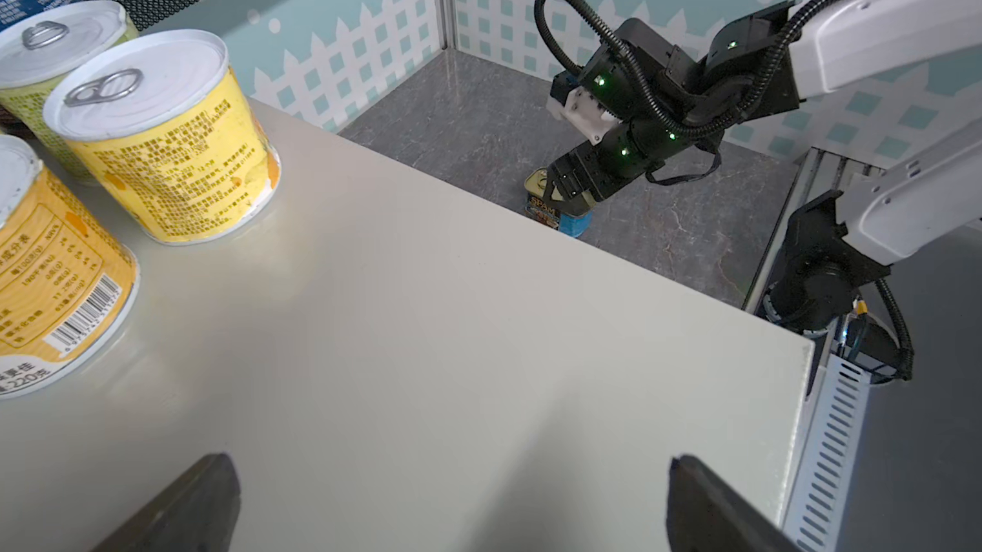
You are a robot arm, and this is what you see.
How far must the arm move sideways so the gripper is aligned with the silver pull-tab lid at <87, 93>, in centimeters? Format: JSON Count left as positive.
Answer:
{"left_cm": 15.1}
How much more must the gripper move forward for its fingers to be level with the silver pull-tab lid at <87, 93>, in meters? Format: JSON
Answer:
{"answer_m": 0.130}
